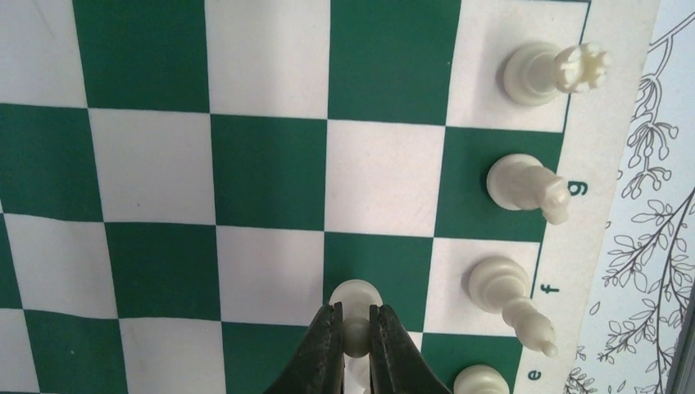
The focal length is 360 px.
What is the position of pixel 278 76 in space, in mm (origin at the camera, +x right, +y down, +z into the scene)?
(-22, -36, 108)

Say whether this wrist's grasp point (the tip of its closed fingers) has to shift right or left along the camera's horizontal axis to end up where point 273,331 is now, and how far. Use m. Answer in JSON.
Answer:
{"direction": "left", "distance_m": 0.030}

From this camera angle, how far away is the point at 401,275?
0.12m

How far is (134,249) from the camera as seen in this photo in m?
0.12

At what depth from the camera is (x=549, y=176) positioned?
0.09 meters

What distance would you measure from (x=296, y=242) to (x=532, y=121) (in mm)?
86

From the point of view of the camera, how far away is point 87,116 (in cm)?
11.1

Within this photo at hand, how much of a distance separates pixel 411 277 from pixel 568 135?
0.07 m

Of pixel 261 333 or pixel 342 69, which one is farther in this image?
pixel 261 333

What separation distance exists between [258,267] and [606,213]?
12.0 centimetres

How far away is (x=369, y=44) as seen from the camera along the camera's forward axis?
0.10 m

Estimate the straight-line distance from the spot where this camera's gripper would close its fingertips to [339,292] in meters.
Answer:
0.01

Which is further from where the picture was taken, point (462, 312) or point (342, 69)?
point (462, 312)

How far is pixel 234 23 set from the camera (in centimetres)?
10.4

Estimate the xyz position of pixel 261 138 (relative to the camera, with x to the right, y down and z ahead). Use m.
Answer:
(-0.028, -0.018, 0.113)

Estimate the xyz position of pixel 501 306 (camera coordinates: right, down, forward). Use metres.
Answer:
(0.048, 0.035, 0.111)

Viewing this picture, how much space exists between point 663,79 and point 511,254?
71mm

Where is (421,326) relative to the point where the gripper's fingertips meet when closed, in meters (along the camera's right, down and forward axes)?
(0.025, 0.013, 0.034)

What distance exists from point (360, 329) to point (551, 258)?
75 millimetres

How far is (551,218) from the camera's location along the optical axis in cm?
9.3

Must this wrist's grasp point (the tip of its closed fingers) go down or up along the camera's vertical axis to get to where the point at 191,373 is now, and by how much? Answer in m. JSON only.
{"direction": "down", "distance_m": 0.034}

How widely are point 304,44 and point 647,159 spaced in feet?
0.38

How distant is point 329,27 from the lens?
0.10 meters

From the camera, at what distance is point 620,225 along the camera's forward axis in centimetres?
12.0
